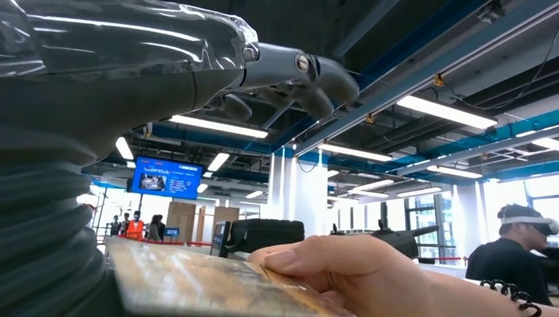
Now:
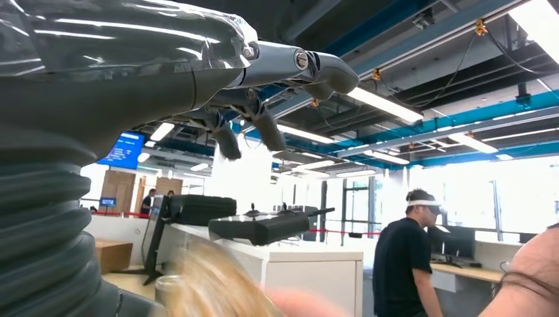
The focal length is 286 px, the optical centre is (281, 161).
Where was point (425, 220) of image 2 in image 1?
[531, 242]
